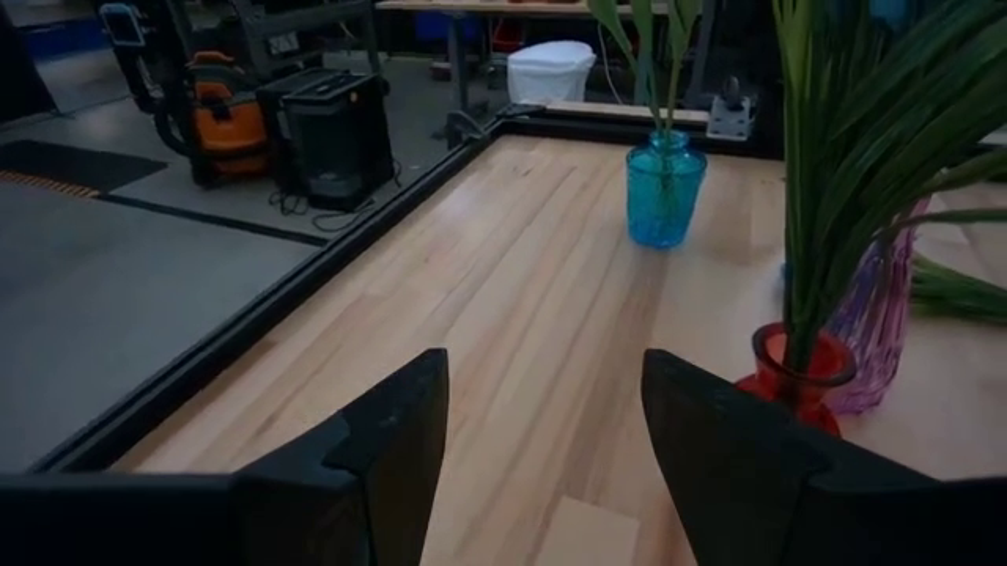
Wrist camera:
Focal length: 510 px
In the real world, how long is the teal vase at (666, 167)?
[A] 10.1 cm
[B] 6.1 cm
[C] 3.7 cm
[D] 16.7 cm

[A]

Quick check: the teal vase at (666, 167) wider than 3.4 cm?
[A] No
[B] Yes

[B]

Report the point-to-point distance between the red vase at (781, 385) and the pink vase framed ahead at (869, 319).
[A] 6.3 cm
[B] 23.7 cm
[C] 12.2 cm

[C]

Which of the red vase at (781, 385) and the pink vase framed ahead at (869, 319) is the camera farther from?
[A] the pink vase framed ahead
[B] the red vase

[A]

